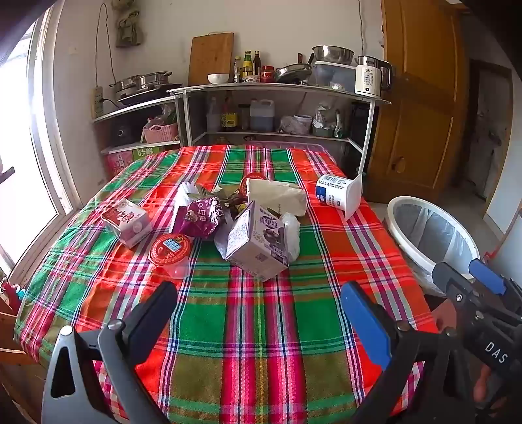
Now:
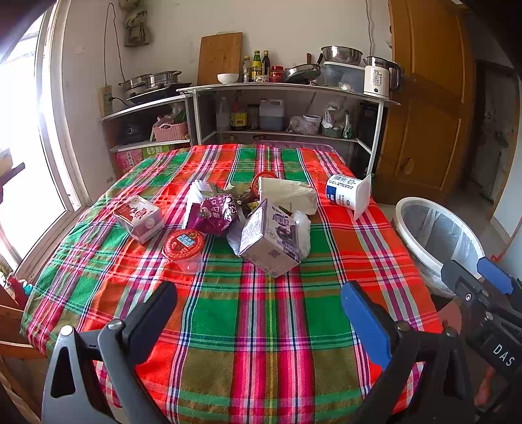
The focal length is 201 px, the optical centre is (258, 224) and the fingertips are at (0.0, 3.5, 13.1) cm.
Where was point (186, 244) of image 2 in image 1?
[172, 249]
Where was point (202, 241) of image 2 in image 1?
[188, 245]
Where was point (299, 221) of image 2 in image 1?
[288, 223]
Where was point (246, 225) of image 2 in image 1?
[233, 228]
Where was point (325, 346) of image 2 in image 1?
[315, 351]
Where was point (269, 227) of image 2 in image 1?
[256, 230]
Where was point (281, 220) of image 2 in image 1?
[269, 223]
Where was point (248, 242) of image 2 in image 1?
[235, 246]
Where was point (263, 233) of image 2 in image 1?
[250, 236]
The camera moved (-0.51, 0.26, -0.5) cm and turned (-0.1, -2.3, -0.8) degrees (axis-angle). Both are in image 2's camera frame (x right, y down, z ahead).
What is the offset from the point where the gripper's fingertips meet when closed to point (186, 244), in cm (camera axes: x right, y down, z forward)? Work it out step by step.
Match in image 1: (172, 249)
Lens distortion: small
With the camera's turn undone = (172, 249) rotated by (0.1, 2.3, 0.8) degrees = (181, 247)
Disparity in x = 181 − 186 = -5 px, too small to triangulate
Depth ≈ 19.4 cm
Right of the camera ≈ -7.3 cm
Down from the camera ≈ 2.0 cm
From the fingertips = (right, down, depth) − fingertips = (-7.3, 2.0, 19.4) − (0.0, 3.5, 13.1) = (-7.3, -1.5, 6.3) cm
Between the fingers? no
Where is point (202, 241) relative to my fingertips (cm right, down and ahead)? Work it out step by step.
Match in image 1: (188, 245)
Lens distortion: small
With the camera's turn undone = (188, 245) rotated by (0.1, 2.3, 0.8) degrees = (197, 243)
Disparity in x = 197 − 202 = -5 px, too small to triangulate
Depth ≈ 19.9 cm
Right of the camera ≈ -5.7 cm
Down from the camera ≈ 1.7 cm
From the fingertips = (right, down, depth) − fingertips = (-5.7, 1.7, 19.9) − (0.0, 3.5, 13.1) = (-5.7, -1.8, 6.8) cm
Between the fingers? no
